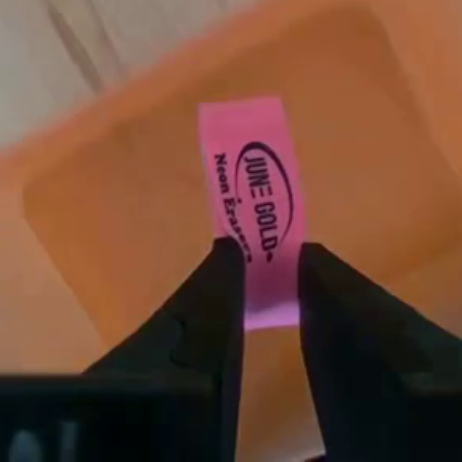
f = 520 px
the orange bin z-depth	22.9 cm.
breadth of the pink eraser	1.8 cm.
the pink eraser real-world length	4.6 cm.
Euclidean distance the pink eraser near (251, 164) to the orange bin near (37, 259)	15.7 cm.
